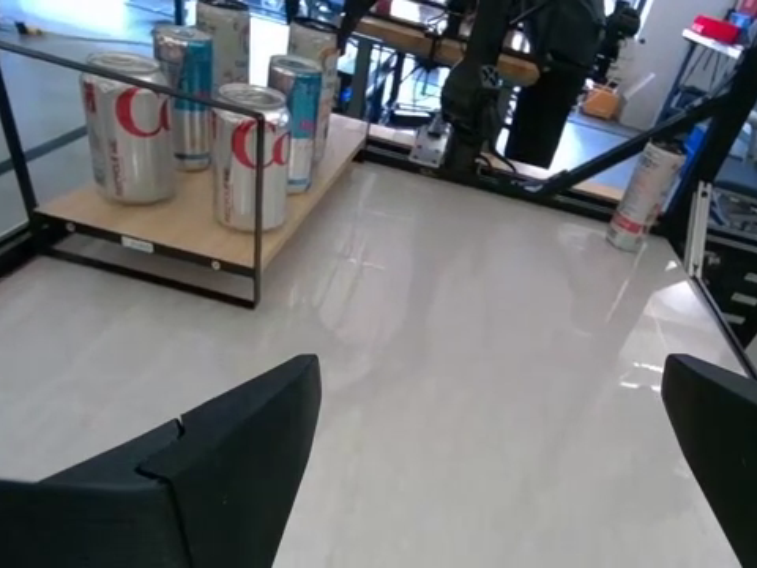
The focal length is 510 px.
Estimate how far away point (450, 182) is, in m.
0.850
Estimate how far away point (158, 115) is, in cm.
43.9
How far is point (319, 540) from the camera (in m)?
0.316
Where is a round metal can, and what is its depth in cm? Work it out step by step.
Pixel: (295, 73)
Edges: (294, 56), (294, 193)
Size in the image = 193 - 56 = 137 px
True size ≈ 14.0 cm
Depth = focal length · true size / size in the image = 510 · 14.0 / 137 = 52.1 cm
